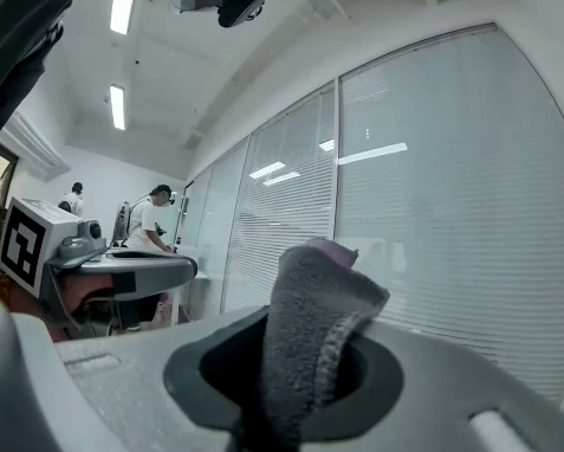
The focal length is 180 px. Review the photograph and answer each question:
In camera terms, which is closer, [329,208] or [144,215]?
[329,208]

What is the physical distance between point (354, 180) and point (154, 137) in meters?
4.66

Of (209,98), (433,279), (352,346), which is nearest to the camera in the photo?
(352,346)

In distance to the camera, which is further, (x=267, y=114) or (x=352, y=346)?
(x=267, y=114)

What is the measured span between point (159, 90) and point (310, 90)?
2.80 meters

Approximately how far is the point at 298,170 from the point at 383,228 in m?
0.69

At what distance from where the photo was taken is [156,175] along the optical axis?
3.53m

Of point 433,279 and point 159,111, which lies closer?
point 433,279

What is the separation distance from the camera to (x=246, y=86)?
2.33 meters

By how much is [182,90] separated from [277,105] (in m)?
2.07

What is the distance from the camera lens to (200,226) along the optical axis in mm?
2468

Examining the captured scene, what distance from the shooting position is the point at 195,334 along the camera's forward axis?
7.3 cm

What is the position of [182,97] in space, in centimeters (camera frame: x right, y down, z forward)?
(-174.0, -223.1, 245.2)

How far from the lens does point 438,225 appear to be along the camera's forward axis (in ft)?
1.76

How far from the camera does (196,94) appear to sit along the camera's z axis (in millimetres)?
2404

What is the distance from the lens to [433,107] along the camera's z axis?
56.7cm

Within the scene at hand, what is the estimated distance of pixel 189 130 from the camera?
3323 millimetres

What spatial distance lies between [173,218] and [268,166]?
3128 millimetres

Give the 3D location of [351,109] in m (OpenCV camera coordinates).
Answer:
(0.422, -0.699, 0.915)

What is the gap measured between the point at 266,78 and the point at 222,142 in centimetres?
111.6

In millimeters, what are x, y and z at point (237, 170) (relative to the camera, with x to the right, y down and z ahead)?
(-510, -622, 1930)

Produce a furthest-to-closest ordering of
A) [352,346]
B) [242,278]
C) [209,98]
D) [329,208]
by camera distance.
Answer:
[209,98] > [242,278] > [329,208] > [352,346]

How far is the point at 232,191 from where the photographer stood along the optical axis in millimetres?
1900
